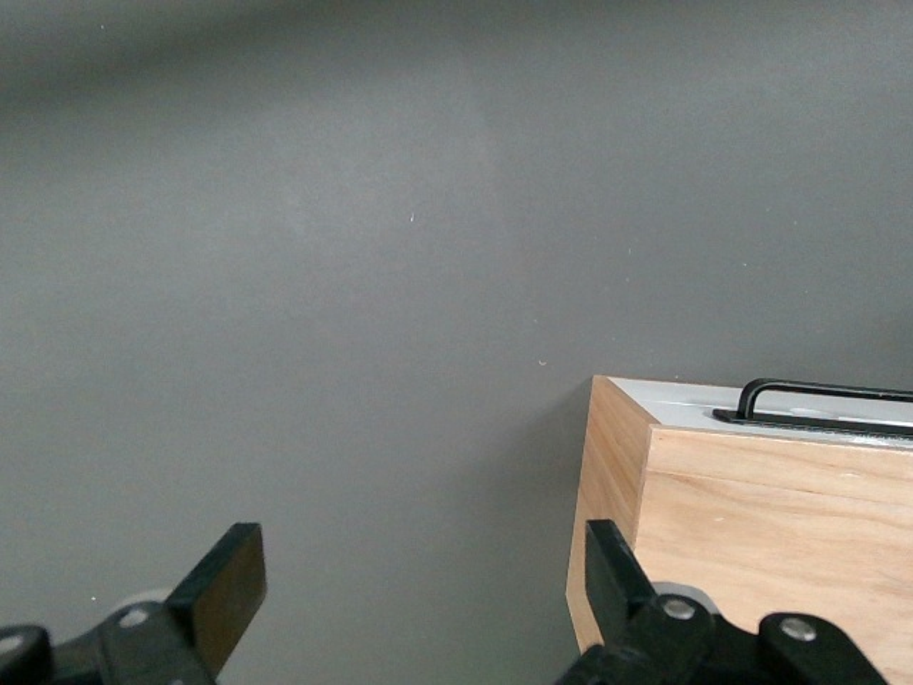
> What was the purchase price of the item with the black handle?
The price cannot be determined from the photo.
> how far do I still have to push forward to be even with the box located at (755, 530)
0.219 m
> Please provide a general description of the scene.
A light wooden box with a white top panel and a black handle is positioned at the lower right against a plain grey surface. Two black gripper fingers extend into view from the bottom edge, with the right one in front of the box. The remainder of the grey surface is largely empty, apart from a few tiny pale specks.
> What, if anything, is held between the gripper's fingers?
Nothing appears to be held.
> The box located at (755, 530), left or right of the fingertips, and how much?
0.219 m right
